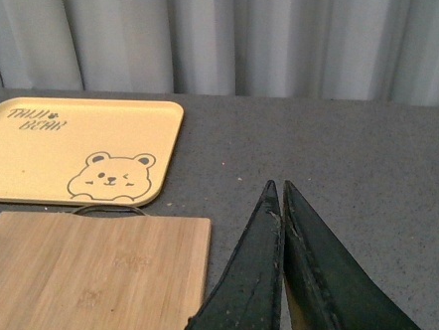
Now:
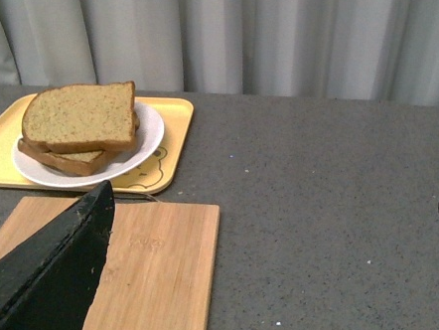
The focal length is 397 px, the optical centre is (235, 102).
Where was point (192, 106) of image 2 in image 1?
[181, 109]
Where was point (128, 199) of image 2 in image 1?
[114, 212]
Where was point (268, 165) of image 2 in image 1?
[262, 172]
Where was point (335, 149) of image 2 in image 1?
[332, 154]
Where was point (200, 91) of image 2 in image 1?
[190, 93]
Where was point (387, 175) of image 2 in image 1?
[387, 182]
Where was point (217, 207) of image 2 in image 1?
[207, 220]
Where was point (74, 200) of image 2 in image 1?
[56, 215]
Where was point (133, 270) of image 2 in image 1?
[117, 293]
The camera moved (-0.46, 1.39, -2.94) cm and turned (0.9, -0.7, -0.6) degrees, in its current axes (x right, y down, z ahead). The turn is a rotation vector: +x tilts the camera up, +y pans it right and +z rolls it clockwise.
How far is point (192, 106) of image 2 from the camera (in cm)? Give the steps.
Match in image 1: (181, 109)
Lens distortion: small
Without the rotation = (181, 109) rotated by (-0.9, 0.7, 0.6) degrees = (186, 115)
Shift in y = 115 - 106 = 9 px, too small to triangulate
Depth by eye ≈ 67.2 cm
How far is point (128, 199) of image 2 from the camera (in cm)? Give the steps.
Match in image 1: (114, 212)
Lens distortion: small
Without the rotation = (114, 212) rotated by (-0.9, 0.7, 0.6) degrees = (118, 217)
Shift in y = 217 - 199 = 18 px
Pixels from centre = 217 - 102 = 115 px
Depth = (focal length * move down - pixels from centre * move ahead) / shift = (397 * 1.39 - 115 * (-2.94)) / 18 = (551.83 - (-338.1)) / 18 = 889.93 / 18 = 49.4 cm
